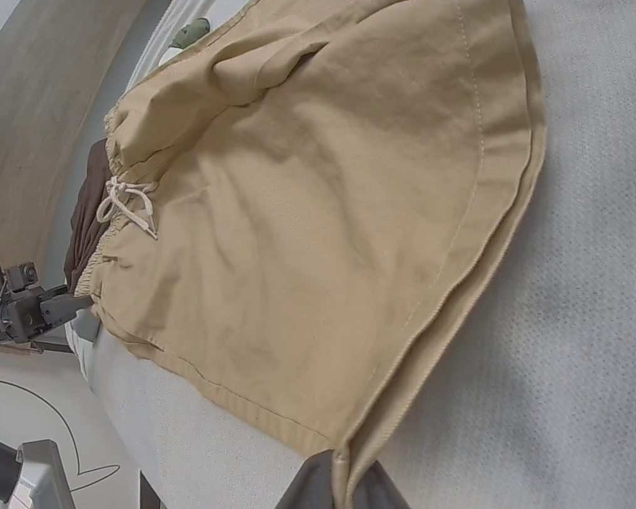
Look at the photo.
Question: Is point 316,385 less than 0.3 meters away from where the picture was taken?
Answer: yes

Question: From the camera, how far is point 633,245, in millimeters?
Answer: around 74 millimeters

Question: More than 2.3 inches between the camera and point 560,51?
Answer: yes

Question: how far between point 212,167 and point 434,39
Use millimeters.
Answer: around 215 millimeters

